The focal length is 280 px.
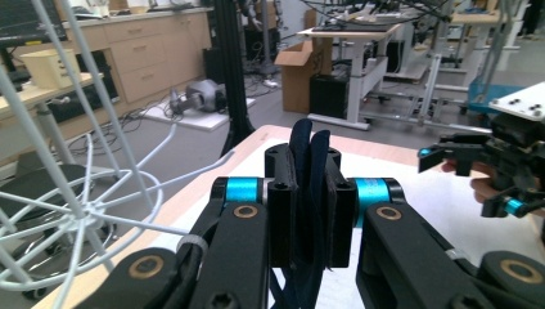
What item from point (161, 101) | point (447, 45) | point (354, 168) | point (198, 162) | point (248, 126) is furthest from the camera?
point (447, 45)

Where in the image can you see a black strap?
(307, 174)

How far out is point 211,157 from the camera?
1.903 metres

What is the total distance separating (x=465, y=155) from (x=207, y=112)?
7.556 feet

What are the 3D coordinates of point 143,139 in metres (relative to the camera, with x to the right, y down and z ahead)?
(-1.018, -0.113, 2.188)

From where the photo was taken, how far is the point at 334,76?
221.5cm

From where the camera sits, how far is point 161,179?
5.615ft

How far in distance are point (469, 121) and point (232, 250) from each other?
256.5cm

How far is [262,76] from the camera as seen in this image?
3451 mm

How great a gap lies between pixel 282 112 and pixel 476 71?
1966 mm

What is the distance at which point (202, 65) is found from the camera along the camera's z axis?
10.898 feet

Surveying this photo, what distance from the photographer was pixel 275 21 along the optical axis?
3609mm

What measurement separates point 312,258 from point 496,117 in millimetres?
363

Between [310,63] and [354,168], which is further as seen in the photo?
[310,63]

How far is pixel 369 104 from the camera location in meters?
2.506

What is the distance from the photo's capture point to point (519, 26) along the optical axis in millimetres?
4244

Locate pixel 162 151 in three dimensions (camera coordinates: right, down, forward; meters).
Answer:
(-0.795, -0.020, 2.011)

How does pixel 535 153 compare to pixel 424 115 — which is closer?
pixel 535 153
